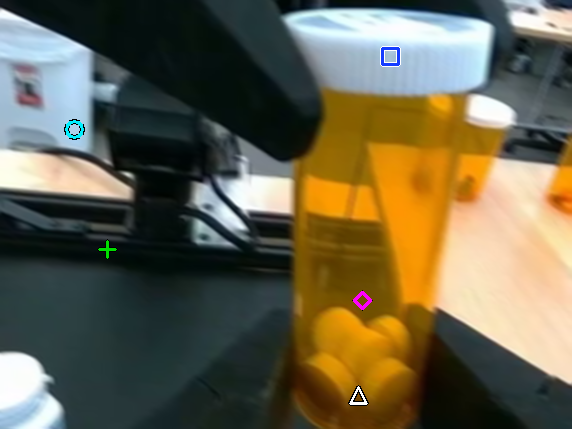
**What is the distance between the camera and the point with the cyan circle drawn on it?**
The point with the cyan circle drawn on it sits about 90.3 inches away.

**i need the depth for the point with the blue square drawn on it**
Maybe 2.5 inches.

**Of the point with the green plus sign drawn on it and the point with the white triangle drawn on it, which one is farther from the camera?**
The more distant is the point with the green plus sign drawn on it.

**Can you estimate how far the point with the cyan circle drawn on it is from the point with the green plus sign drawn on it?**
76.5 inches or so.

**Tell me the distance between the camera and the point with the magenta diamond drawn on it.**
The point with the magenta diamond drawn on it sits about 3.3 inches away.

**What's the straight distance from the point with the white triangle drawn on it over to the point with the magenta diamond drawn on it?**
About 0.6 inches, straight-line.

